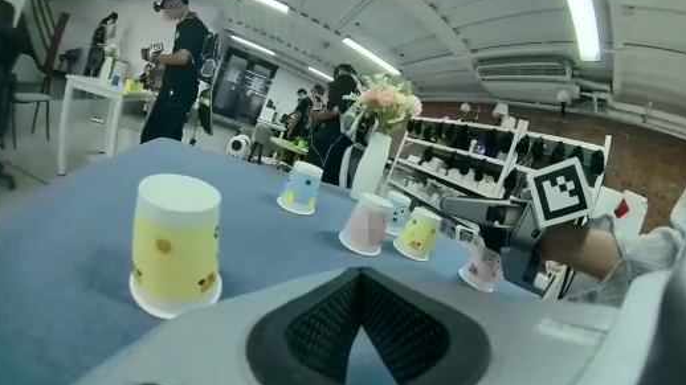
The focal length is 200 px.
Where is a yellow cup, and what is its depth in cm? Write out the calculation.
Pixel: (413, 242)
Edge pixels: (404, 226), (434, 241)
Apparent size = sqrt((434 - 404)^2 + (241 - 226)^2) = 34 px
Actual size: about 6.2 cm
Depth = focal length * actual size / apparent size = 200 * 6.2 / 34 = 36.5 cm
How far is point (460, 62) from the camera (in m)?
2.91
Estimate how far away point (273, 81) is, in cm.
505.0
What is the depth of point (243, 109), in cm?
496.0
